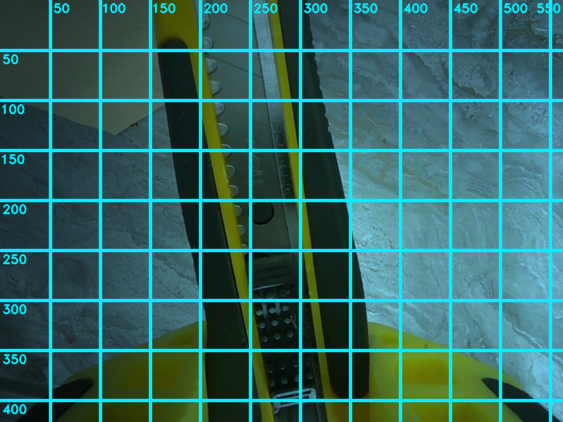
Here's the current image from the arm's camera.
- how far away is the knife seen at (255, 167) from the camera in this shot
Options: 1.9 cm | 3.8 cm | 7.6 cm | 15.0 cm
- 7.6 cm
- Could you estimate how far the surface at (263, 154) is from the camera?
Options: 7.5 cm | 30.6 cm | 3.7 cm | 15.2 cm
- 7.5 cm
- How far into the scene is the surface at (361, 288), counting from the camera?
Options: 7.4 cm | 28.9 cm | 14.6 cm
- 7.4 cm
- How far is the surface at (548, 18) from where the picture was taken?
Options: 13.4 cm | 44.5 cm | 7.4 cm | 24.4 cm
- 24.4 cm
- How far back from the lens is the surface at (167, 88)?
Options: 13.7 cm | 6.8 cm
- 6.8 cm
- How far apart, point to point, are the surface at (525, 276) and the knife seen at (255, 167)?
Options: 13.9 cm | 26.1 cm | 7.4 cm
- 26.1 cm
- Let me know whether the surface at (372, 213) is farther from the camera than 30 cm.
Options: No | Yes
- No
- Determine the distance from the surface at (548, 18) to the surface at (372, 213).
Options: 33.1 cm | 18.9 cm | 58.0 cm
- 18.9 cm
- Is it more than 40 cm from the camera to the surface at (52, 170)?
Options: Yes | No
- No
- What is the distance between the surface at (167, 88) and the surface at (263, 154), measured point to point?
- 2.4 cm.
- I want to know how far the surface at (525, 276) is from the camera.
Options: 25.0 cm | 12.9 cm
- 25.0 cm
